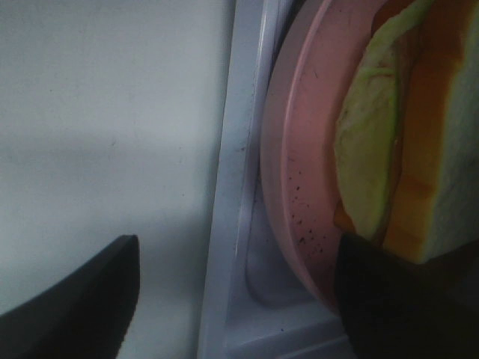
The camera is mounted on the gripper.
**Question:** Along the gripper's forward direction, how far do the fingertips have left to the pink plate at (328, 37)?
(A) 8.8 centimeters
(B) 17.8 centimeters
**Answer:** A

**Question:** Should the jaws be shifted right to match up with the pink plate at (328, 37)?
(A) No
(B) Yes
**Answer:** B

